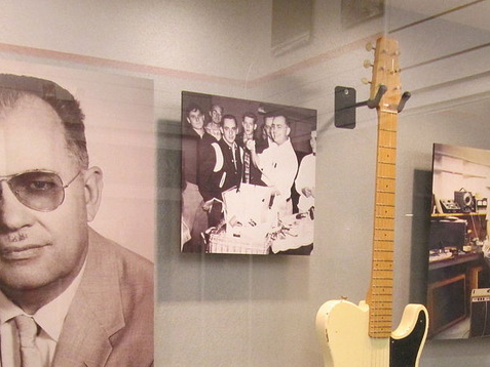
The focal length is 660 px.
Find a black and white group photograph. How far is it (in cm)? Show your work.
Location: (247, 177)
Endpoints: (234, 99), (261, 253)
Apparent size = √((261 - 234)² + (253 - 99)²) = 156 px
True size ≈ 34.8 cm
Distance from the camera = focal length × true size / apparent size = 660 × 34.8 / 156 = 147.2 cm
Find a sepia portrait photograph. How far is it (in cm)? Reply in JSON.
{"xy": [17, 238], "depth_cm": 127.4}
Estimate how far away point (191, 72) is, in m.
1.45
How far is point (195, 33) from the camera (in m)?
1.45
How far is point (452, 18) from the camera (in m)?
1.70
